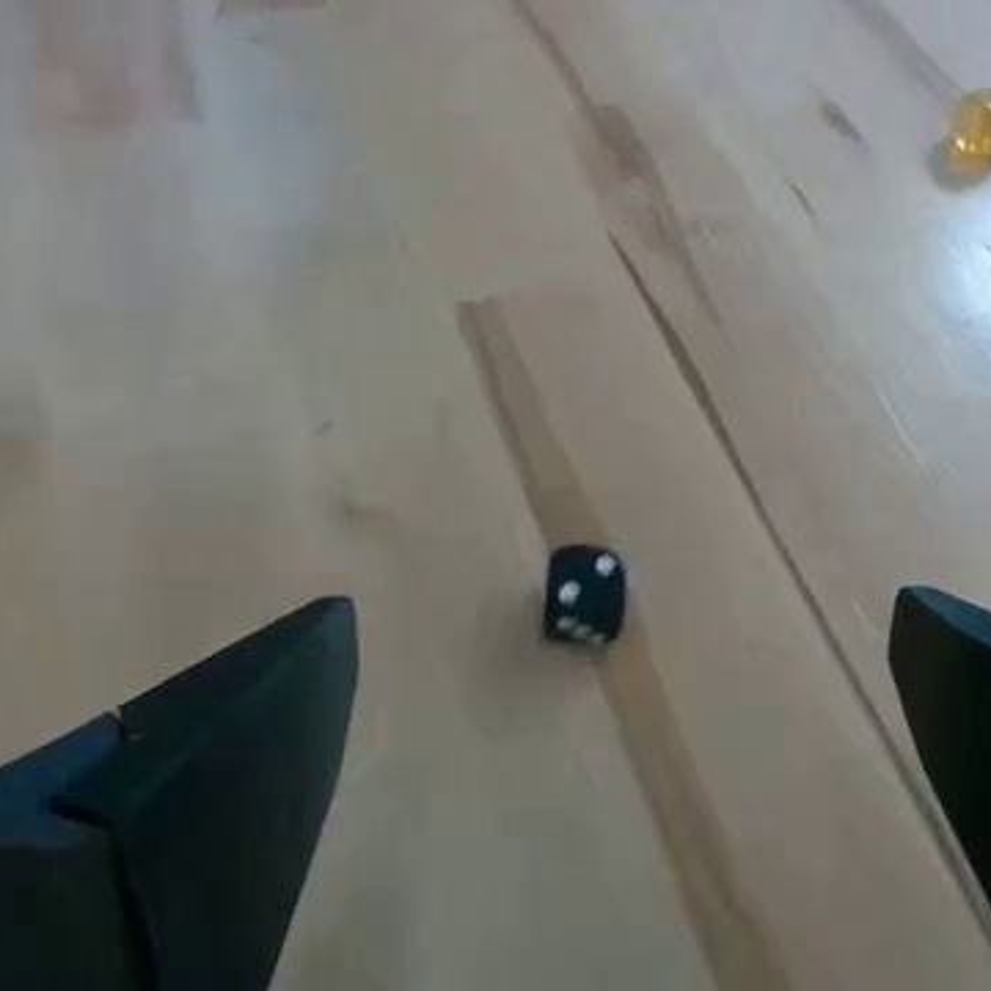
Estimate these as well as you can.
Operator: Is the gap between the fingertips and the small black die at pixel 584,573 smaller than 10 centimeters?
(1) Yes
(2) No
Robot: (1)
